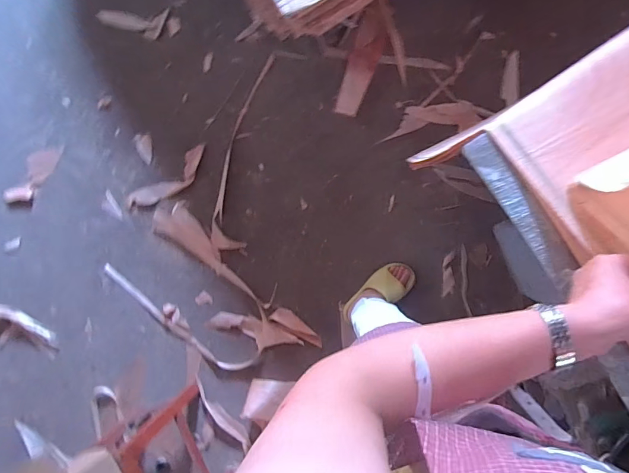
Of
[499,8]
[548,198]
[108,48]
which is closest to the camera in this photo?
[548,198]

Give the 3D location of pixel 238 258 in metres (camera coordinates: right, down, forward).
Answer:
(-0.252, 0.074, 1.261)

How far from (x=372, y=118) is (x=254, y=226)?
0.511 meters

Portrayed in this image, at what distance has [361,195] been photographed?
4.012ft

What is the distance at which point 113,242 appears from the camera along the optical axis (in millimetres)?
1320

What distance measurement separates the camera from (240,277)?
125.8 cm

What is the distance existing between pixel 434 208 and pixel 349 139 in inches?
13.64

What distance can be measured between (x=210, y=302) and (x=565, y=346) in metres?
1.109

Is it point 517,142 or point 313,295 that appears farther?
point 313,295

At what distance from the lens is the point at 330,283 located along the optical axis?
1.232 meters

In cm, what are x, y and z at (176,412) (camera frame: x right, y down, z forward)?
(-40.6, 51.6, 112.2)

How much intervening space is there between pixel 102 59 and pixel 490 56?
4.251ft

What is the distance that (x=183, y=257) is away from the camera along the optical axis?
127.2 centimetres

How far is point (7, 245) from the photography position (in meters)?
1.379

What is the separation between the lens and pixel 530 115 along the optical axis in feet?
1.576

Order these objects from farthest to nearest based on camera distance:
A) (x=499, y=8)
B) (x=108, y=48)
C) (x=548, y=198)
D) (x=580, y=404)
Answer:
1. (x=108, y=48)
2. (x=499, y=8)
3. (x=580, y=404)
4. (x=548, y=198)

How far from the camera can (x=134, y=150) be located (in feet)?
4.256

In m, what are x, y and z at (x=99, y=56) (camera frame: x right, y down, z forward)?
(-0.760, -0.636, 1.348)

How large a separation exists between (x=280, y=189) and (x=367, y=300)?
1.487ft

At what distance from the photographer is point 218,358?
125.9cm

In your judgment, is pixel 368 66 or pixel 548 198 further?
pixel 368 66

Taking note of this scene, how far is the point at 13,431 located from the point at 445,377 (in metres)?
1.716
